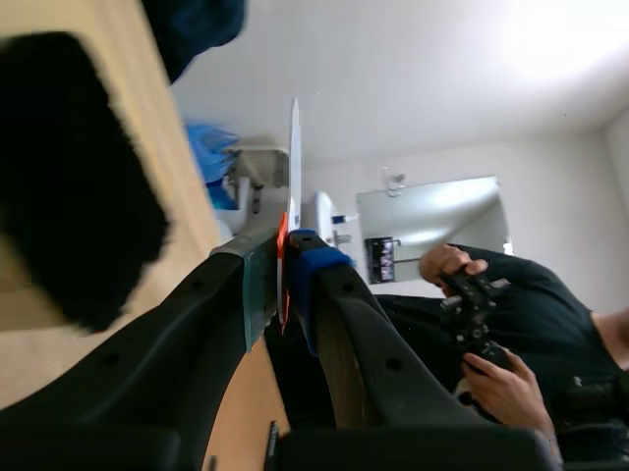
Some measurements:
The camera depth at pixel 461,142 is two hundred twenty-seven centimetres.
The distance between the lens and pixel 575,219 is two hundred twenty-three centimetres.
The range from the camera to pixel 358,221 is two hundred seventy-one centimetres.
The estimated distance from pixel 441,231 to pixel 411,155 is sixty-eight centimetres.
The depth of pixel 602,248 is two hundred nineteen centimetres.
The z-distance from the camera to pixel 49,81 is twelve centimetres.
